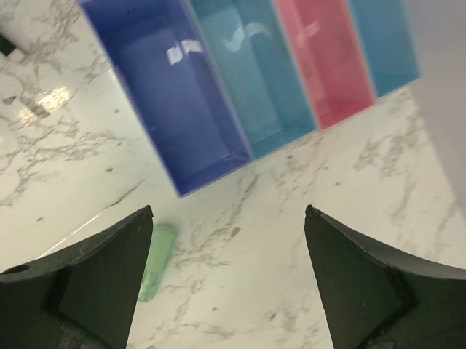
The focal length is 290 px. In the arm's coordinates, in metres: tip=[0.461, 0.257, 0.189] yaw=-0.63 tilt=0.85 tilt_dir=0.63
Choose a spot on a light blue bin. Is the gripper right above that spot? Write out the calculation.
Light blue bin: at (382, 23)
Going straight down, the gripper lands at: (190, 192)
Offset right in the image ≈ 0.218 m
Offset up in the image ≈ 0.178 m
Image right, in the arm's axes = (cos(yaw), sin(yaw)) = (cos(-0.63), sin(-0.63)) = (0.808, -0.589)
Image up, in the arm's axes = (-sin(yaw), cos(yaw)) = (0.589, 0.808)
Move = offset right × image right + offset up × image up = 0.218 × (0.808, -0.589) + 0.178 × (0.589, 0.808) = (0.281, 0.015) m
New position = tip + move = (0.461, 0.257) + (0.281, 0.015) = (0.742, 0.272) m
Length of the move = √(0.281² + 0.015²) = 0.281 m
Lined up (within 0.02 m)? 0.281 ≥ 0.02, so no
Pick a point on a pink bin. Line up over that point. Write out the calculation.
Pink bin: at (319, 27)
Going straight down, the gripper lands at: (190, 192)
Offset right in the image ≈ 0.160 m
Offset up in the image ≈ 0.178 m
Image right, in the arm's axes = (cos(yaw), sin(yaw)) = (cos(-0.63), sin(-0.63)) = (0.808, -0.589)
Image up, in the arm's axes = (-sin(yaw), cos(yaw)) = (0.589, 0.808)
Move = offset right × image right + offset up × image up = 0.160 × (0.808, -0.589) + 0.178 × (0.589, 0.808) = (0.234, 0.050) m
New position = tip + move = (0.461, 0.257) + (0.234, 0.050) = (0.695, 0.307) m
Length of the move = √(0.234² + 0.050²) = 0.239 m
Lined up already (within 0.02 m)? 0.239 ≥ 0.02, so no
